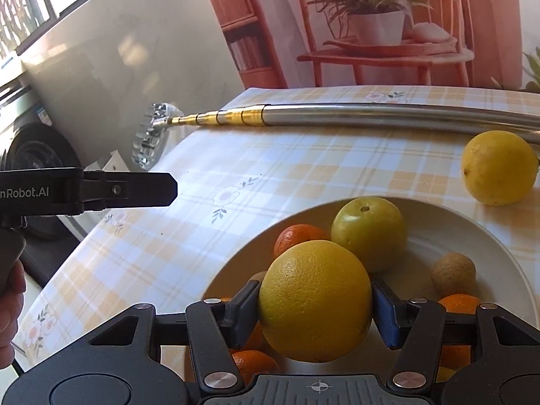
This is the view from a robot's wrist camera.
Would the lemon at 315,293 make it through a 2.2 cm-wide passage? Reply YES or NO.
NO
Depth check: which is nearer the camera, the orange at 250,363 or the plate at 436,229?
the orange
